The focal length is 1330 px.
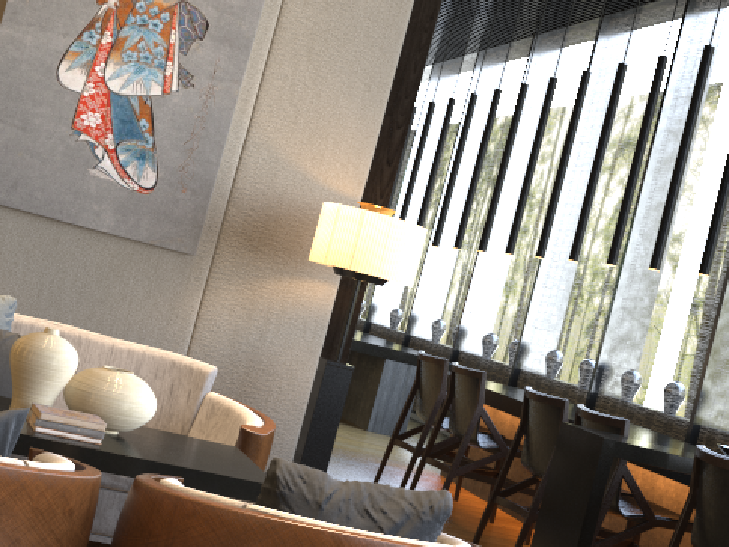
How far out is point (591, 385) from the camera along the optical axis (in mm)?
10000

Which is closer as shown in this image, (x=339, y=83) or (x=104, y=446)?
(x=104, y=446)

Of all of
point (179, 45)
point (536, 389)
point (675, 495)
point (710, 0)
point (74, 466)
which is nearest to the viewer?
point (74, 466)

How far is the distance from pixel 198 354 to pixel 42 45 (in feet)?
3.93

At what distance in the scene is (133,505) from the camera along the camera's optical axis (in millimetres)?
2702

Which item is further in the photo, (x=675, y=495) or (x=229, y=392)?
(x=675, y=495)

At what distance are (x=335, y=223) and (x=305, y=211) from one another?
1.31 ft

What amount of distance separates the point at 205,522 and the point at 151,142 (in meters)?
2.39

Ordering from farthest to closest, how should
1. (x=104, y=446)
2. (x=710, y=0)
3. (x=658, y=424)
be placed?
(x=710, y=0)
(x=658, y=424)
(x=104, y=446)

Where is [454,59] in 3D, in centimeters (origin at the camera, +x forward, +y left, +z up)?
(1508, -102, 243)

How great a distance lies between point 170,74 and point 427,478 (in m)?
4.69

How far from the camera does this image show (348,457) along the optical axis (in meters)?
8.84

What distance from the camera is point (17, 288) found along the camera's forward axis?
464 centimetres

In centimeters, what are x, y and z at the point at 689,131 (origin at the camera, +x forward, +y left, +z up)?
(713, -176, 77)

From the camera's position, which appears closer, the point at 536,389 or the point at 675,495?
the point at 675,495

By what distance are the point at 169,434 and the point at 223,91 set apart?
1449 millimetres

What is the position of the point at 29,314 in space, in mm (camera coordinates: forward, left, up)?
(4652, 1145, -138)

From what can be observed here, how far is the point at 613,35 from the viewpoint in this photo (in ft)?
37.1

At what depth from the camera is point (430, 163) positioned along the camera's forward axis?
15172mm

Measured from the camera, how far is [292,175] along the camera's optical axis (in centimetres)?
488

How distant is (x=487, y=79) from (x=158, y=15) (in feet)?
31.8

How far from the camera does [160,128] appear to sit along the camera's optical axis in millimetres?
4701

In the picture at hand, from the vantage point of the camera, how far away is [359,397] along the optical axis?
37.1 feet
